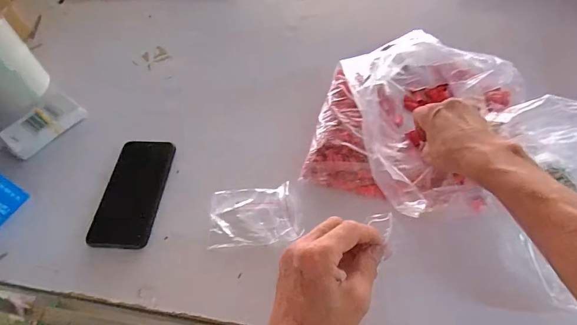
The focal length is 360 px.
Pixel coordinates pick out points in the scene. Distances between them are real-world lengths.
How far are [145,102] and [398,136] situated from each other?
434mm

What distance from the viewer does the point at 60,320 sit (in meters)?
1.112

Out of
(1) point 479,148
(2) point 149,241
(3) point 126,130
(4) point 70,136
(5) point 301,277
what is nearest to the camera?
(5) point 301,277

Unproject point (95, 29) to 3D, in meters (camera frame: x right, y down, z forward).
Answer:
(-0.385, -0.264, 0.726)

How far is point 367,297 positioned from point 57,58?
2.199 feet

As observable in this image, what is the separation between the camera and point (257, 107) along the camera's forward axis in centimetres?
79.2

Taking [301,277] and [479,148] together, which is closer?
[301,277]

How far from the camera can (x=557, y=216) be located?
288 mm

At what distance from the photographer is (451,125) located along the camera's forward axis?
0.395 meters

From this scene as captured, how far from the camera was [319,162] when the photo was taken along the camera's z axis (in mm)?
478

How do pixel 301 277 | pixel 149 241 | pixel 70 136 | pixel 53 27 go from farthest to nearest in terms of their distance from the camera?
pixel 53 27, pixel 70 136, pixel 149 241, pixel 301 277

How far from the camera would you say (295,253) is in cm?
29.3

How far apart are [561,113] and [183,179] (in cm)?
46.8

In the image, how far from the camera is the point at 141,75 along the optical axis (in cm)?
65.1

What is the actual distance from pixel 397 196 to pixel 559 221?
0.150m

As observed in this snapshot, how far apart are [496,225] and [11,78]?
2.350 ft

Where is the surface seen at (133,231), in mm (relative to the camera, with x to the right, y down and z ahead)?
(-191, 85, 450)

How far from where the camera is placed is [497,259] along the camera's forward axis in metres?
0.399

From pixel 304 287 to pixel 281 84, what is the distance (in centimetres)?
59.4

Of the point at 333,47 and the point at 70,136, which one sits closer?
the point at 70,136

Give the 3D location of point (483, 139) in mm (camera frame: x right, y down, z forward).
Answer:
(198, -24, 371)

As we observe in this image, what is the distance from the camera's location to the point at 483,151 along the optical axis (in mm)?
354

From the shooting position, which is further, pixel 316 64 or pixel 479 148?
pixel 316 64
